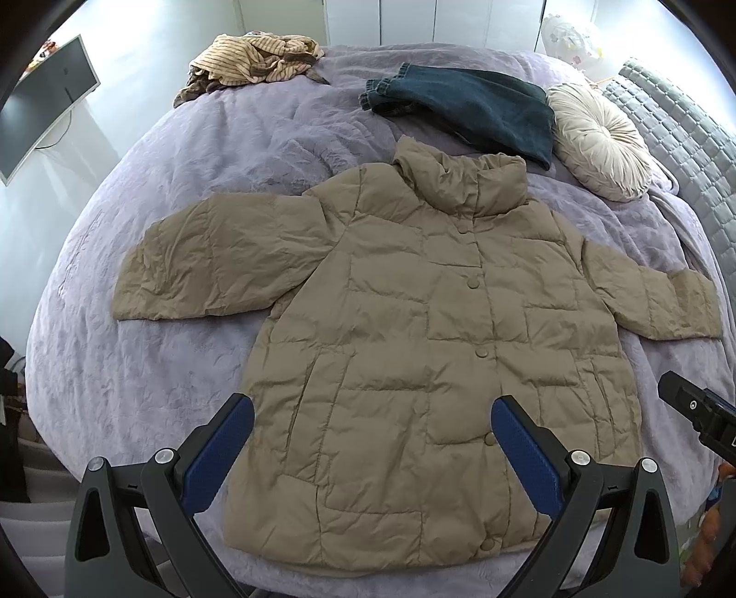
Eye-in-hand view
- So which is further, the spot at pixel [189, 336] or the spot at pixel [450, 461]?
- I'd go with the spot at pixel [189, 336].
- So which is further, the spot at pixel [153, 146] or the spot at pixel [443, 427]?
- I'd go with the spot at pixel [153, 146].
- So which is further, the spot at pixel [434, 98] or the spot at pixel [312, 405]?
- I'd go with the spot at pixel [434, 98].
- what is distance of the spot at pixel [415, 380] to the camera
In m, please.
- I'd estimate 0.288 m.
